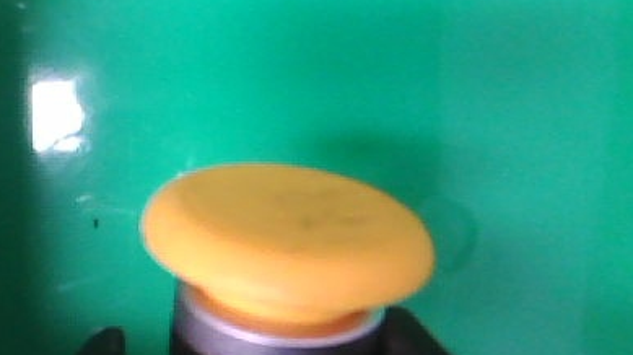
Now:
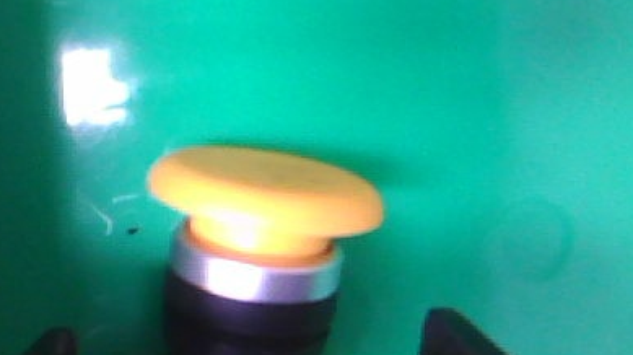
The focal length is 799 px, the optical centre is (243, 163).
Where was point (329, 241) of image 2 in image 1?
moved
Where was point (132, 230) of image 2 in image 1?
[95, 222]
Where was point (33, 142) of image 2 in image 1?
[7, 150]
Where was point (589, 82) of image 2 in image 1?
[492, 104]
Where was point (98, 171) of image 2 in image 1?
[65, 177]
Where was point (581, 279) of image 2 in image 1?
[487, 275]
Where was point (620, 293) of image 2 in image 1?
[520, 288]
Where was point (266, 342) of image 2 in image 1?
moved
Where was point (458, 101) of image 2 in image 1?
[381, 119]
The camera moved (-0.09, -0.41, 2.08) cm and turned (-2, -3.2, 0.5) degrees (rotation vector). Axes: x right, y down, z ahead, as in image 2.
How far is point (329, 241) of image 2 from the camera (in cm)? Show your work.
In image 1: it moved, so can't triangulate
Depth ~ 13.2 cm
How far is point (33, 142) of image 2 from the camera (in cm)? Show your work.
In image 1: (7, 150)
Lens distortion: small
Without the rotation = (7, 150) rotated by (2, 3.2, -0.5) degrees = (54, 124)
Disparity in x = 54 - 33 = 21 px
Pixels from centre = 54 - 243 = -189 px
Depth = (focal length * move right - pixels from centre * move ahead) / disparity = (799 * (-0.09) - (-189) * 2.08) / 21 = (-71.91 - (-393.12)) / 21 = 321.21 / 21 = 15.3 cm
